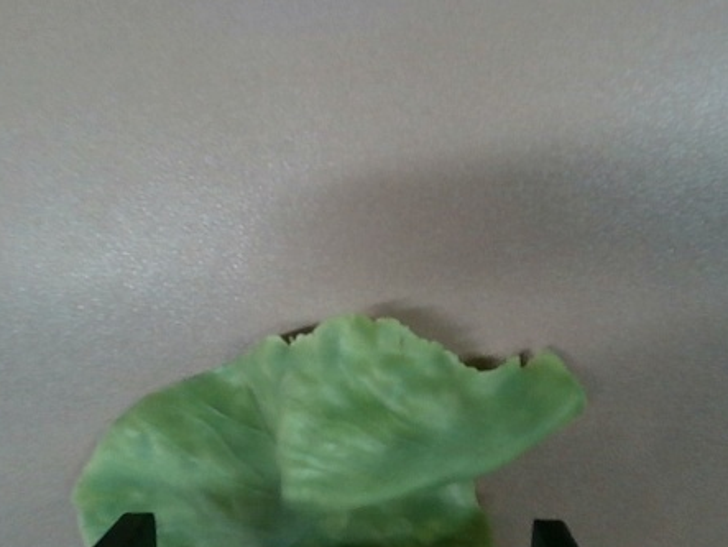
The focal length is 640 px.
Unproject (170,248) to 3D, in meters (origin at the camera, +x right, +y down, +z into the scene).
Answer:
(-0.050, -0.006, 0.166)

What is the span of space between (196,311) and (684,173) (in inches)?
5.12

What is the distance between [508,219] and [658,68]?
0.172 ft

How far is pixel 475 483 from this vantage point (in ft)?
0.546

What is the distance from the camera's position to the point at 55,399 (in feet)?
0.556

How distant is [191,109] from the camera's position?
0.164 meters

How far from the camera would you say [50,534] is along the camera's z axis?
0.172 m

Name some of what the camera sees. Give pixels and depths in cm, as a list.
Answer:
- lettuce (322, 508): 14.7 cm

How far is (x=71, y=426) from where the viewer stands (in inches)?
6.68

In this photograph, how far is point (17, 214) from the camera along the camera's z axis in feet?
0.548

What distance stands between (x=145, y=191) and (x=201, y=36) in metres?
0.041

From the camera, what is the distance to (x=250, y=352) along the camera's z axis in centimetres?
16.2

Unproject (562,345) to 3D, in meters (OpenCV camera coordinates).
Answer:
(0.052, 0.019, 0.164)

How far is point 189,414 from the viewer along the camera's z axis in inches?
6.22
